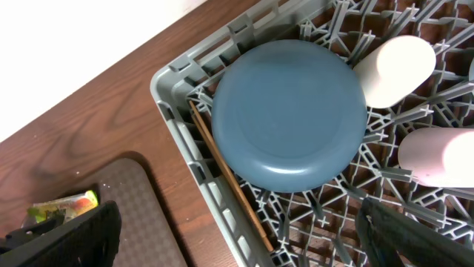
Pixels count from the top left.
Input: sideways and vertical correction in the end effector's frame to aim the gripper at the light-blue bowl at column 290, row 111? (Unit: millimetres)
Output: 62 mm to the right / 20 mm down
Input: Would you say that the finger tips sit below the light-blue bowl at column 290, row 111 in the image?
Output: yes
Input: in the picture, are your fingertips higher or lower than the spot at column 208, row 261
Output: higher
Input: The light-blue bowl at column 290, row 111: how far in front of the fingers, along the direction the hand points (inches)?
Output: 7.3 in
